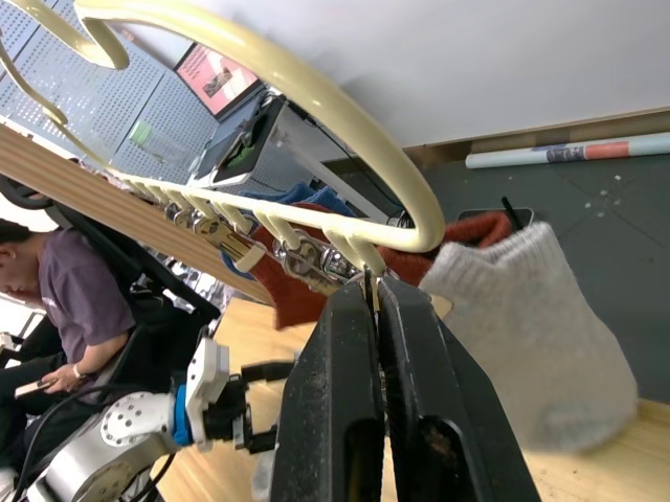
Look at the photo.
**From the camera's viewpoint, is the spot at (161, 423) closer in than the spot at (98, 276)?**
Yes.

**Report the depth value at the seated person at (47, 304).**
1171 mm.

**What's the camera's distance to the spot at (666, 144)?**
918 mm.

**What depth would a depth sensor at the camera report for the spot at (233, 322)?**
652 mm.

**Tell me how far into the scene the spot at (394, 349) sits, measured from the camera.**
73 mm.

**Report the depth difference of the spot at (584, 417) with respect to the spot at (344, 294).**
171 mm.

**Based on this photo, what's the distance between the spot at (394, 349) and the seated person at (47, 304)?**
1395 mm.

